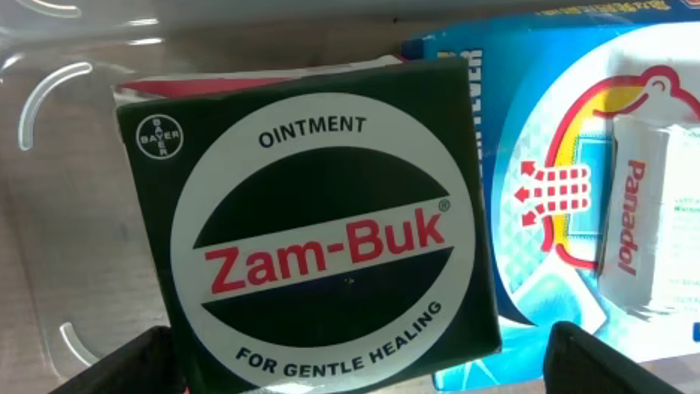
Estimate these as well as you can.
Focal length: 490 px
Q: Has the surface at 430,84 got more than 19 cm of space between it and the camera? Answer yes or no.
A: no
